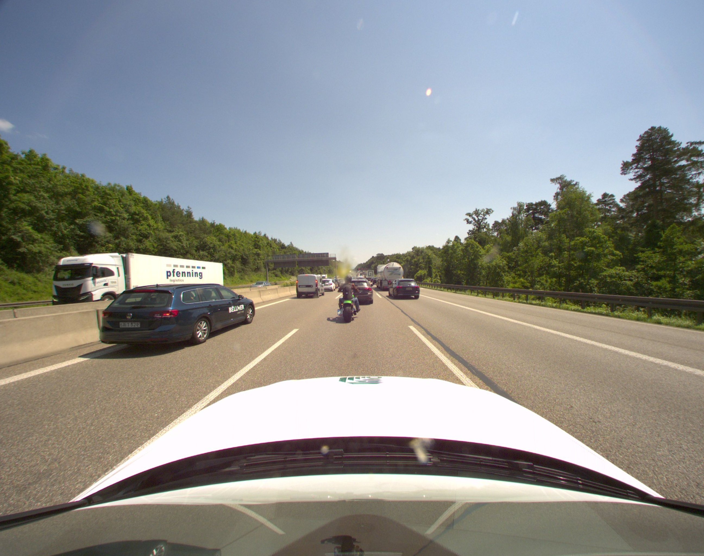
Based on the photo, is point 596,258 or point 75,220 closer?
point 596,258

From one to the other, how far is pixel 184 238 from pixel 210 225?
21030 millimetres

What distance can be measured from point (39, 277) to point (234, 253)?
45501 mm

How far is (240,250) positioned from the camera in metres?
76.8

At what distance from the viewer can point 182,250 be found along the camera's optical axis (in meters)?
55.5

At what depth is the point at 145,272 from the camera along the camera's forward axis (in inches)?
849

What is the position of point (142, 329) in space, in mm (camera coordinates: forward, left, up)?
(5203, 4229, -1040)

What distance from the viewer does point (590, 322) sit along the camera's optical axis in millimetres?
8408

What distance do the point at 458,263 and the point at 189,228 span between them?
57547mm

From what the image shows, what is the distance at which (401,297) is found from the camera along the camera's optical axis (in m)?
20.0

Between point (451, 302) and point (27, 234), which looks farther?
point (27, 234)

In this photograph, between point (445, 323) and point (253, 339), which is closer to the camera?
point (253, 339)

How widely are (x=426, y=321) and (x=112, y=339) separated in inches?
317

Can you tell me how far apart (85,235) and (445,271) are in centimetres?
6199

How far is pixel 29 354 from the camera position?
5.07 metres

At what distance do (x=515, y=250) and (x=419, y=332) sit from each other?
50954mm

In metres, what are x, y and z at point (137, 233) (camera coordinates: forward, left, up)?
(42.61, 35.47, 6.78)

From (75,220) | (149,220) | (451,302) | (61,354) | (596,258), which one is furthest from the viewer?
(149,220)

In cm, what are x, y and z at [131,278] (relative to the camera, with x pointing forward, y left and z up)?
(2025, 1732, -15)

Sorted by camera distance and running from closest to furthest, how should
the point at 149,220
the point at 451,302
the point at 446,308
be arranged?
the point at 446,308 < the point at 451,302 < the point at 149,220

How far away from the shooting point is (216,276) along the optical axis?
3198cm

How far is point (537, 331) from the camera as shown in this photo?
7105 mm

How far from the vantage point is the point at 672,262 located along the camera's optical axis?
23.6 metres
